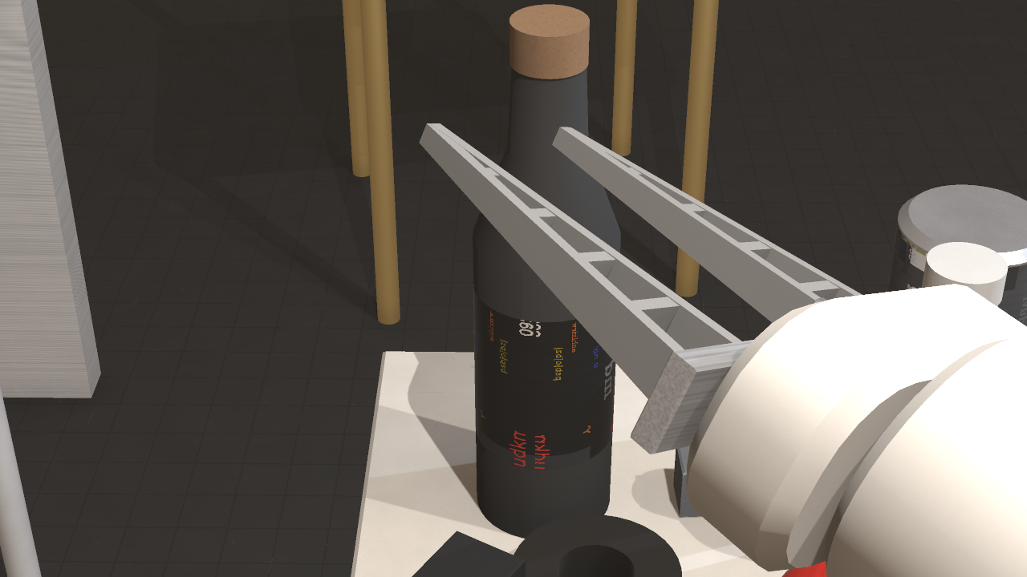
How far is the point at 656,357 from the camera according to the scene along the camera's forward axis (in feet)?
0.940

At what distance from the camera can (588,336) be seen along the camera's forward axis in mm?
649

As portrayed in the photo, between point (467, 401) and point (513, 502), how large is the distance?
102mm

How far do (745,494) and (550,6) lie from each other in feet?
1.209

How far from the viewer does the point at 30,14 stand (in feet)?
5.317

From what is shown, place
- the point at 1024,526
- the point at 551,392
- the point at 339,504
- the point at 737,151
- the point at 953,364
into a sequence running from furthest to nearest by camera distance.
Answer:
the point at 737,151 → the point at 339,504 → the point at 551,392 → the point at 953,364 → the point at 1024,526

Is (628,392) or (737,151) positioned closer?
(628,392)

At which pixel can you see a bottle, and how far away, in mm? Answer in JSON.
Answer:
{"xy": [523, 321], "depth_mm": 641}

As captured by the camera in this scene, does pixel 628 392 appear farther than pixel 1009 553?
Yes

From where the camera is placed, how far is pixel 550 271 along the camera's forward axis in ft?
1.018

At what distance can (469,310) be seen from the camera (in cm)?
201.6

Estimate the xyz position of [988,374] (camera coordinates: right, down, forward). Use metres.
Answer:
(0.080, 0.015, 0.273)

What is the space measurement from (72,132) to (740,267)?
2204 mm

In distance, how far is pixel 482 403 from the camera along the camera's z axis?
68.1cm

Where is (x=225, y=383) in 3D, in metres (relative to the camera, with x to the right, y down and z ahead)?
(-0.338, 0.111, 1.887)

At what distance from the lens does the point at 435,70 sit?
2.600 metres

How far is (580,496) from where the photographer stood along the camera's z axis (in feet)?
2.276

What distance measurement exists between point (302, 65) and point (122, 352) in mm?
817
